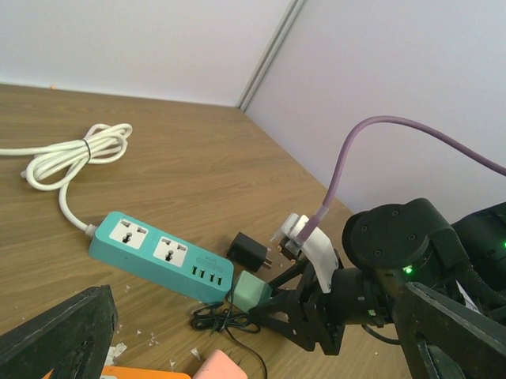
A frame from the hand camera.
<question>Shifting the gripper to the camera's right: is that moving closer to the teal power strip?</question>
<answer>no</answer>
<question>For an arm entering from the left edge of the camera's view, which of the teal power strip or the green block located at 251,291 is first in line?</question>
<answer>the teal power strip</answer>
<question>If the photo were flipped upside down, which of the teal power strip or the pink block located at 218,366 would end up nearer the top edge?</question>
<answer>the pink block</answer>
